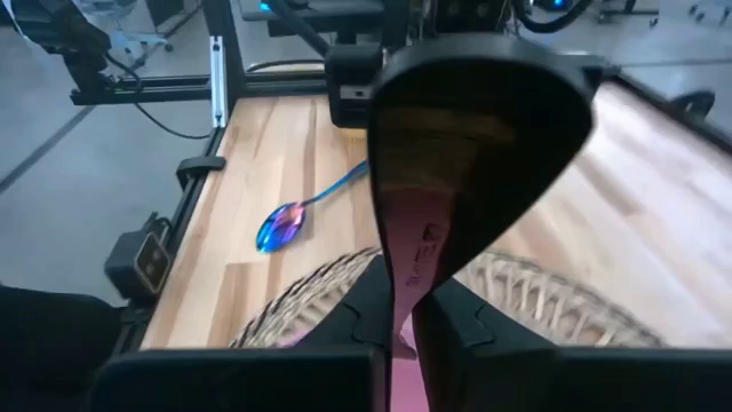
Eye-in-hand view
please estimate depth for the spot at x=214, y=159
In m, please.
Its depth is about 0.508 m.
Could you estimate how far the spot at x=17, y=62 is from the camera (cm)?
It's about 331.1 cm away.
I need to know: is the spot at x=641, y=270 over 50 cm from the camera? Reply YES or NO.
NO
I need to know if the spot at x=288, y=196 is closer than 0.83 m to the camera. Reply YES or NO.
YES
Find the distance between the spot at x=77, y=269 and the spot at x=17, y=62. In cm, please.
I get 311.2 cm.
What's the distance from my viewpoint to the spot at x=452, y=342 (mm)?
I'd say 66 mm.
